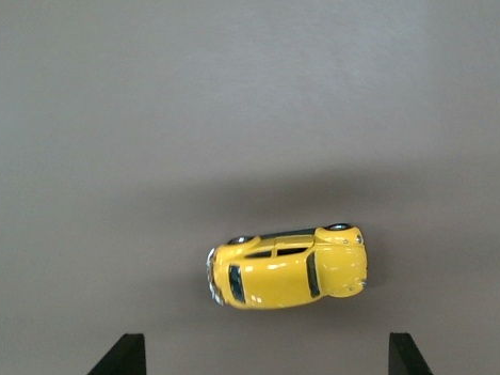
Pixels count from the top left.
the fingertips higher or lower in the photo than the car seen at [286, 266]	lower
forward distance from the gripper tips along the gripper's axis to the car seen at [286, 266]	10.0 cm
